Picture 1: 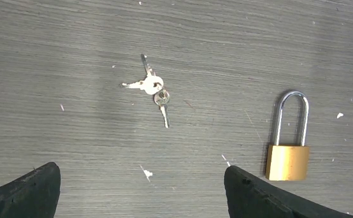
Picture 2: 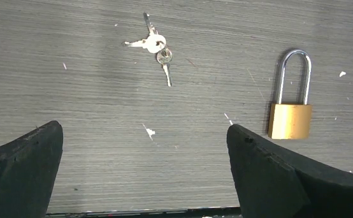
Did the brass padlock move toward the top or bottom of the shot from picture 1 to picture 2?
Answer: top
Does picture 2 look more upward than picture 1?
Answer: no
